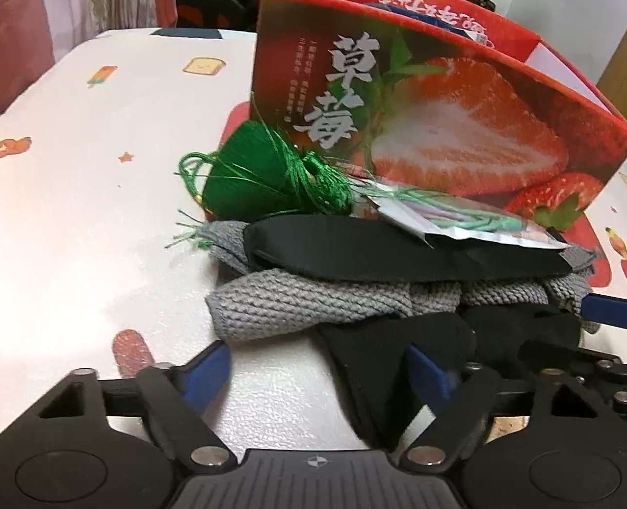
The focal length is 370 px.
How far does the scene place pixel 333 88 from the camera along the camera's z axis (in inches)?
8.44

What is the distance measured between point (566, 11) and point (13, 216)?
1079 millimetres

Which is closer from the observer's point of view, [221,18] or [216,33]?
[216,33]

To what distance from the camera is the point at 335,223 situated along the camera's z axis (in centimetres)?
17.2

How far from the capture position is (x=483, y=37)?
345 millimetres

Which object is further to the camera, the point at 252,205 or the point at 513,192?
the point at 513,192

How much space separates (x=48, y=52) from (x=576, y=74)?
591 mm

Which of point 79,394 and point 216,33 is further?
point 216,33

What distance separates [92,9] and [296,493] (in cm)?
56.8

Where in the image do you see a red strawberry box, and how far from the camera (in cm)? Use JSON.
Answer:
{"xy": [448, 126], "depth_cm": 22.7}

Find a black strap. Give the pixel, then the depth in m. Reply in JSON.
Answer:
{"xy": [399, 254], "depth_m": 0.172}

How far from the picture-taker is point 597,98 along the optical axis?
245mm

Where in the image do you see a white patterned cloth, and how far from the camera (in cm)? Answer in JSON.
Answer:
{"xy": [79, 175], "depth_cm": 22.5}

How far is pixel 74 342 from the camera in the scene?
0.159 m

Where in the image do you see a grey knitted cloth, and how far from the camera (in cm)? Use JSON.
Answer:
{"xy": [304, 303], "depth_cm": 14.9}

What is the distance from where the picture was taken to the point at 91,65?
325 millimetres

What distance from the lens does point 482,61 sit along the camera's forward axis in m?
0.184

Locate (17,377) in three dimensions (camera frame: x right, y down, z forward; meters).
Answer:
(-0.157, 0.064, 0.138)

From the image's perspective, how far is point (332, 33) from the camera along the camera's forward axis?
184 mm

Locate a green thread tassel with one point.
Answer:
(255,175)

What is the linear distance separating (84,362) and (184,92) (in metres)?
0.257

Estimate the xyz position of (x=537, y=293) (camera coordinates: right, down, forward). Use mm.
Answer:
(138, 24, 194)
